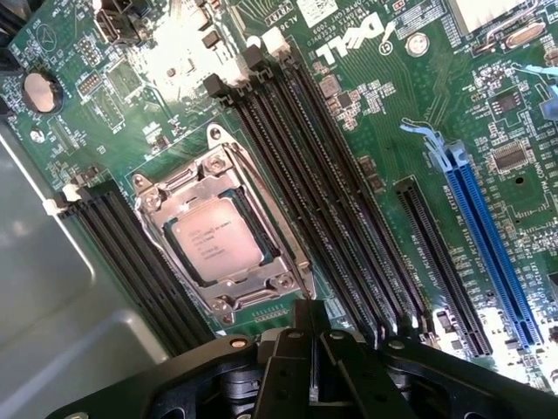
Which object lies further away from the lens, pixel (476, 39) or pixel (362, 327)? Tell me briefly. Probably pixel (362, 327).
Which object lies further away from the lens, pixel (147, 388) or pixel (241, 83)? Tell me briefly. Probably pixel (241, 83).
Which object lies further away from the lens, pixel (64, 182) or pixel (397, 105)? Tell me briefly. Probably pixel (64, 182).
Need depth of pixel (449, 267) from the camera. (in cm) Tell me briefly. Its depth is about 14.5 cm.
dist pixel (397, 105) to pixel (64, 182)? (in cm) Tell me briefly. Straight line: 19.1 cm.
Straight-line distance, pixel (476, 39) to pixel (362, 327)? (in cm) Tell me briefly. Estimated: 13.4 cm.
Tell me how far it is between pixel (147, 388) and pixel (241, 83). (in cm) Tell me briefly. It comes to 11.0 cm.
